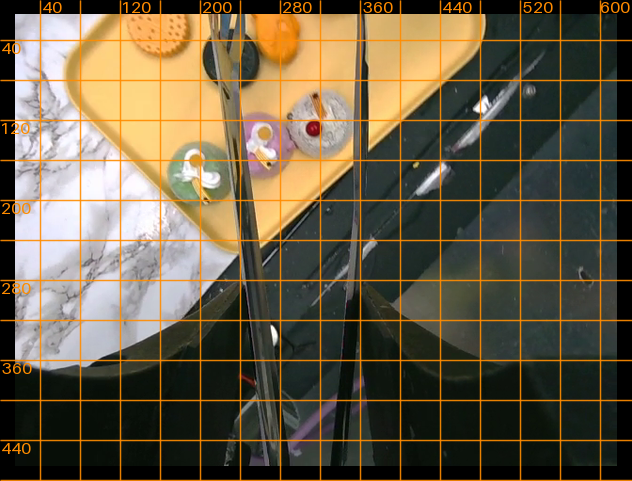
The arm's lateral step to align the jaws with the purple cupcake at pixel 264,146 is 37 millimetres to the left.
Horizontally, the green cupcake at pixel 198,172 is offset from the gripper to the left.
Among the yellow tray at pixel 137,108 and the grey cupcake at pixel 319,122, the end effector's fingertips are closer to the grey cupcake.
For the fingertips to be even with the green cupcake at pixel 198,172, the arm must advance 156 millimetres.
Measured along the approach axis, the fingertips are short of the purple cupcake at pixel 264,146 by 170 millimetres.
